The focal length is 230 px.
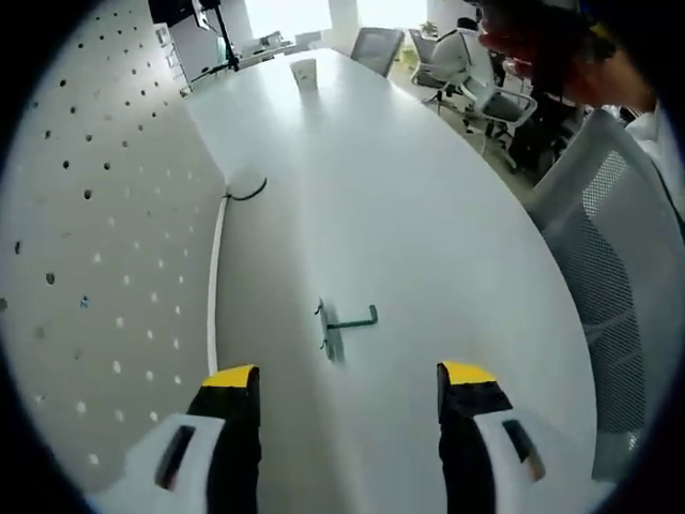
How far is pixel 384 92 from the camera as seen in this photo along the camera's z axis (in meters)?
0.395

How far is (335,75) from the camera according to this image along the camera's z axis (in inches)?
20.19

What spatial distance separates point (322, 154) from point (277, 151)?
2.99 inches

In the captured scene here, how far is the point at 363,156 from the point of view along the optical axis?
0.267 m

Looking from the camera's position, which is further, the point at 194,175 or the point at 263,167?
the point at 263,167

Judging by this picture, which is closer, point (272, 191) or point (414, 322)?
point (414, 322)

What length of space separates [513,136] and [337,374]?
1.988 meters

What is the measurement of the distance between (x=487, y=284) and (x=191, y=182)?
0.293 metres

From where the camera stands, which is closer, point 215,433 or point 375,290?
point 215,433

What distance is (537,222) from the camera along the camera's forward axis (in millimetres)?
195

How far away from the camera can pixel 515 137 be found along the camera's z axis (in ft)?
3.790

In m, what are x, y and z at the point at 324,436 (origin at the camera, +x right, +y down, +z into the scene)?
(-0.015, 0.124, 0.126)

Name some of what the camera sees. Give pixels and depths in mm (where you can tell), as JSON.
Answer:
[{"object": "black cable", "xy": [250, 196]}, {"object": "grey-green hook assembly", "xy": [346, 324], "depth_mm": 162}, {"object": "mesh chair", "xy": [610, 268]}, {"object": "perforated white mounting plate", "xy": [96, 268]}, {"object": "small box", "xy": [304, 74], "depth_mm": 423}, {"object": "white table", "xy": [428, 247], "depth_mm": 193}]

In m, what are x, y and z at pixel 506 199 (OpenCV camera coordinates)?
(0.193, -0.075, 0.215)

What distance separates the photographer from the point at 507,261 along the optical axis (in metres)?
0.177

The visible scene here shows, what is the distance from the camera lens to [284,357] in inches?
6.23

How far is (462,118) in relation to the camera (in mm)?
1615

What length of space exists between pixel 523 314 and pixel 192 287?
0.288 m
